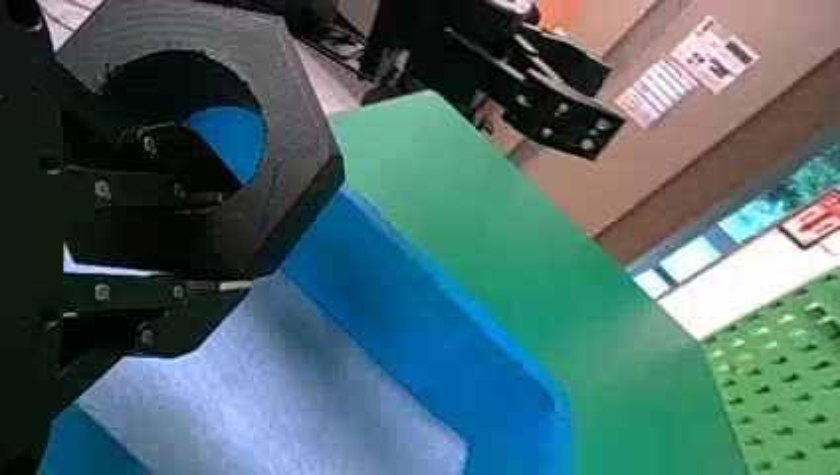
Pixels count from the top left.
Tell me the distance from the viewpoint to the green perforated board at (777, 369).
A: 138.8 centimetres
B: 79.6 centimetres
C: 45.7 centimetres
B
